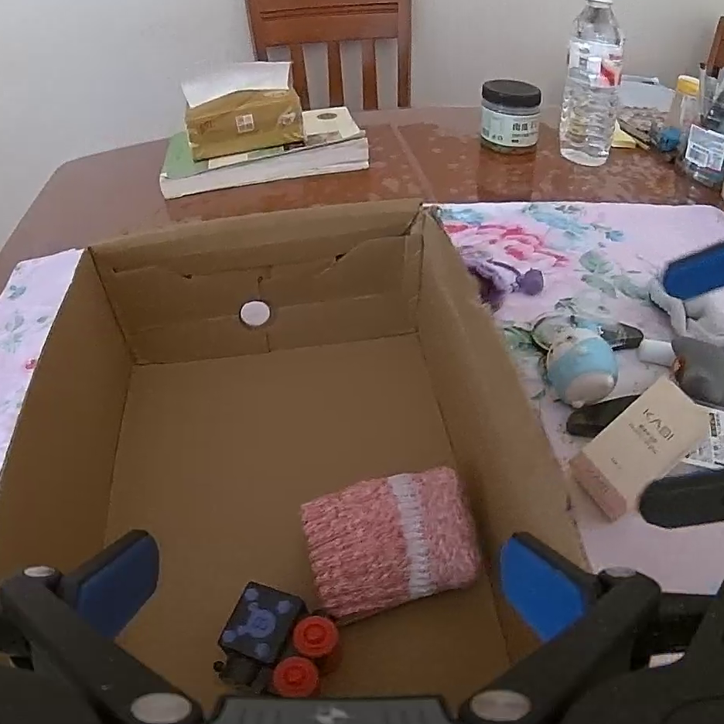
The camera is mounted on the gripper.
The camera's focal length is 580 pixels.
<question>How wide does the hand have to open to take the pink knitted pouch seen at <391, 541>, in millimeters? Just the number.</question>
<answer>80</answer>
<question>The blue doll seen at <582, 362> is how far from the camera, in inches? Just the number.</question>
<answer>12.8</answer>
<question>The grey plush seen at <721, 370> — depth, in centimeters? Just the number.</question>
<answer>31.3</answer>
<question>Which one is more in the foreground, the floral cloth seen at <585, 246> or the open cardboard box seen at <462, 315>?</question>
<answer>open cardboard box</answer>
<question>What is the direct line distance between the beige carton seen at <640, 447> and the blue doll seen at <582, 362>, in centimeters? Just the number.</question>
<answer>6.8</answer>
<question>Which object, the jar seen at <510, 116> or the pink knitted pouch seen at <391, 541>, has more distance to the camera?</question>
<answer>jar</answer>
